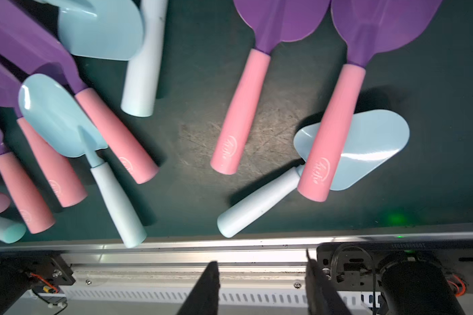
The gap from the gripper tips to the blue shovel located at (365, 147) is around 147 mm.
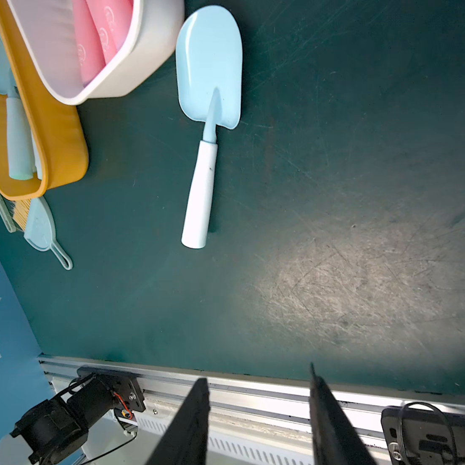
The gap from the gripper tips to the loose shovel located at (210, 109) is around 234 mm.
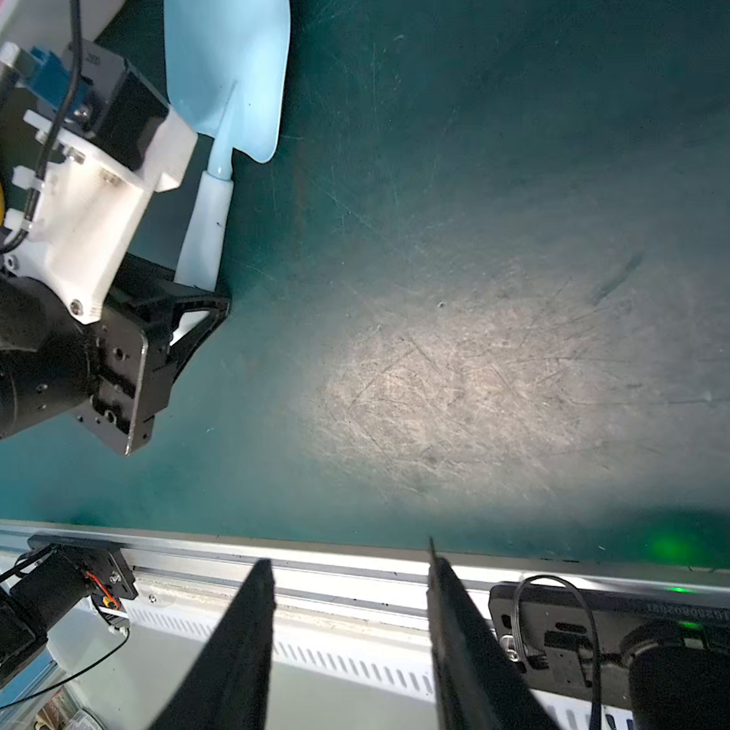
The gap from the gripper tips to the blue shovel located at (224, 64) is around 225 mm.
